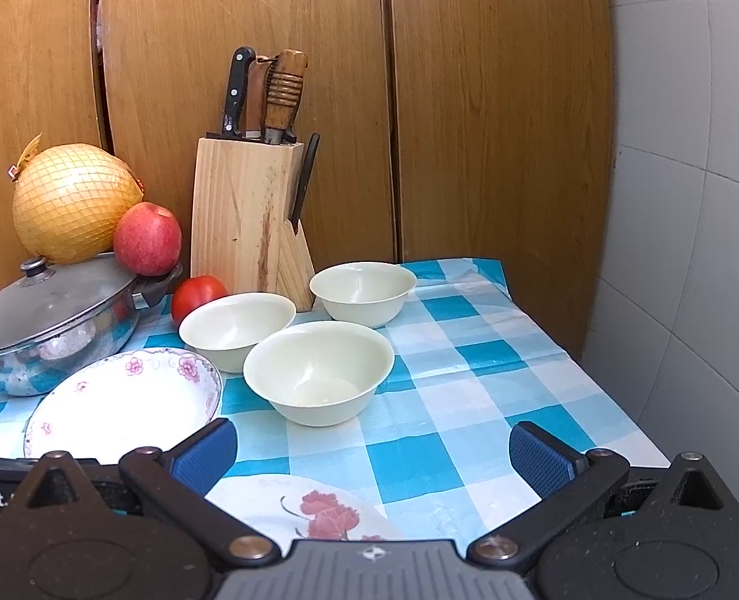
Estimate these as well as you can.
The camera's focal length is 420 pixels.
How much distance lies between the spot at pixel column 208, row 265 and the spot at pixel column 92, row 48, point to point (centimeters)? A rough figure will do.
37 cm
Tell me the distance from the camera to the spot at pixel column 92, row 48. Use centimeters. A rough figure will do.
40 cm
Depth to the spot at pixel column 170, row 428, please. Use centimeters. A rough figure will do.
30 cm
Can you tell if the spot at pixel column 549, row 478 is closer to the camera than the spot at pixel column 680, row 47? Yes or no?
yes
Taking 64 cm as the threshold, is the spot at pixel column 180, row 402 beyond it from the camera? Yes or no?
no
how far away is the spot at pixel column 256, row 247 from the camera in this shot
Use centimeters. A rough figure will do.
47 cm
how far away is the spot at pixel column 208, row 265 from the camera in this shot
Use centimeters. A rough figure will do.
48 cm
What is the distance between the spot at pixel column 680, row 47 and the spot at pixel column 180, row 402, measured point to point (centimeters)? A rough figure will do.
74 cm
